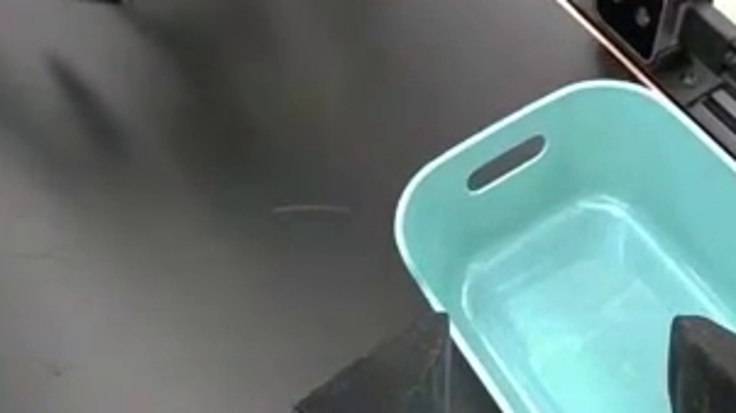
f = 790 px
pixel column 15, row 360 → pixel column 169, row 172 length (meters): 0.099
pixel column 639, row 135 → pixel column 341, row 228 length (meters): 0.129
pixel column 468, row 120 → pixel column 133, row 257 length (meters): 0.154
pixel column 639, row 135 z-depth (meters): 0.276
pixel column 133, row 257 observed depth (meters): 0.350
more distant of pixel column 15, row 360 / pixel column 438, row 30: pixel column 438, row 30
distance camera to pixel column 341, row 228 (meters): 0.337
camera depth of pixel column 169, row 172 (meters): 0.373
